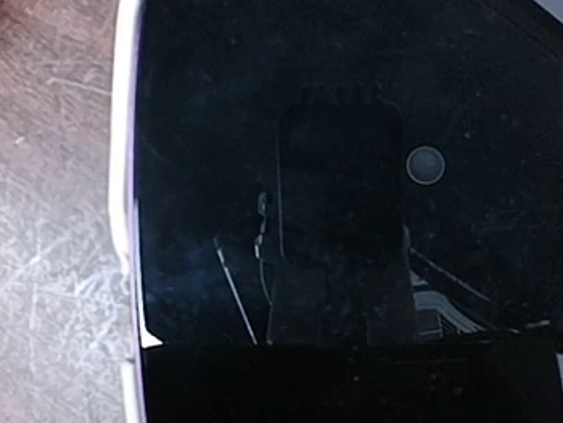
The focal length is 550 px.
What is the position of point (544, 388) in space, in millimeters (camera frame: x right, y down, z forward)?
(42, 29, 78)

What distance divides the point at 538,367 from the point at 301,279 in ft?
0.134

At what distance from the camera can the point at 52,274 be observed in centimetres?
9.5

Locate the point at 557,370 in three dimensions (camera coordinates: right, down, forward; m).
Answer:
(0.044, 0.026, 0.078)

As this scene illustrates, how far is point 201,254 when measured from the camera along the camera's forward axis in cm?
8.4

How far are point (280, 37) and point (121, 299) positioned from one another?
5.2 centimetres

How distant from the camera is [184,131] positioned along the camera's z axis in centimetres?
8.3

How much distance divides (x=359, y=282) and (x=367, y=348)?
0.034 ft

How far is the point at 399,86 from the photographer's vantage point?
81mm

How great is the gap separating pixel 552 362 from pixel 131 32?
0.282ft

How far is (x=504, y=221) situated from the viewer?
8.1 cm

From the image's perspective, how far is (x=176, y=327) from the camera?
8.4 cm

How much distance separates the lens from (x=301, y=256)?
8.3 cm

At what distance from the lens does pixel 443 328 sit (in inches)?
3.17

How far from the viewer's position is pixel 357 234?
0.083 metres

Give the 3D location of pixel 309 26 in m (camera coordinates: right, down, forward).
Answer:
(0.004, -0.028, 0.080)
